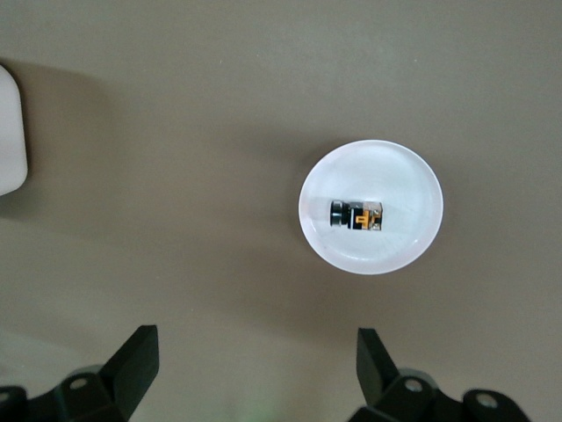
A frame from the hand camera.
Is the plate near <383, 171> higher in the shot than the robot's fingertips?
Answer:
yes
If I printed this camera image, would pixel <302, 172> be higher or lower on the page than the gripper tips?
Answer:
higher
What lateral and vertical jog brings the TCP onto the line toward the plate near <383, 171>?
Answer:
143 millimetres right, 80 millimetres up
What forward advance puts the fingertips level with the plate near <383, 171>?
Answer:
284 millimetres
